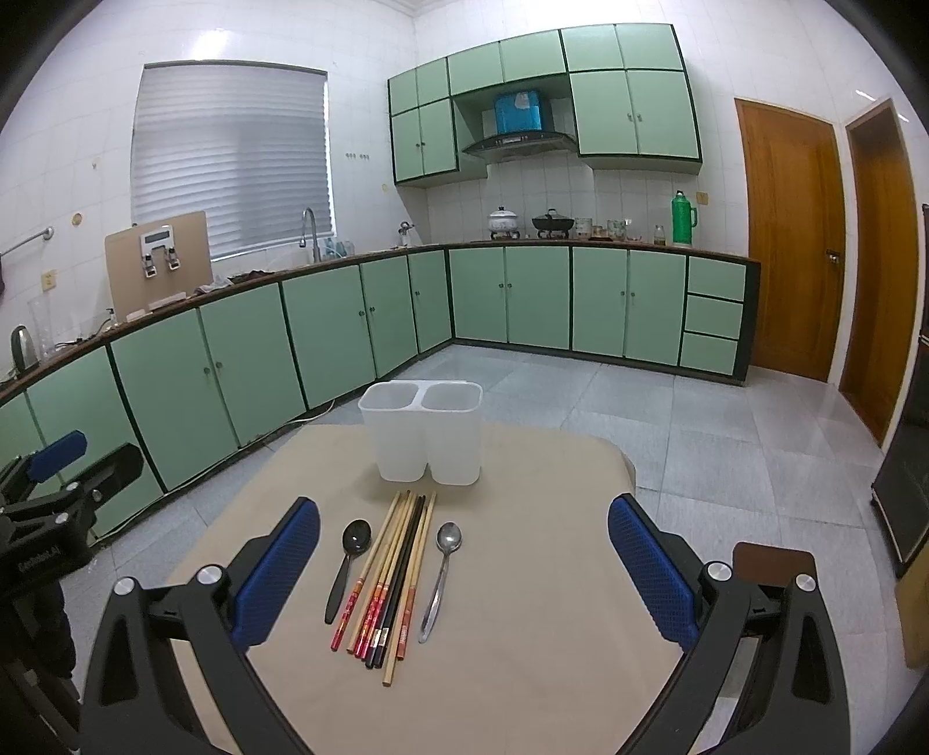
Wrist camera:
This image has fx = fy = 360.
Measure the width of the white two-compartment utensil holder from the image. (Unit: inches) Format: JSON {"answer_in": 5.6}
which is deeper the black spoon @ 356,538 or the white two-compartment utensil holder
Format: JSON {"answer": "white two-compartment utensil holder"}
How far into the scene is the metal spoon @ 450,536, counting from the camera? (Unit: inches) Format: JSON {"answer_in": 15.0}
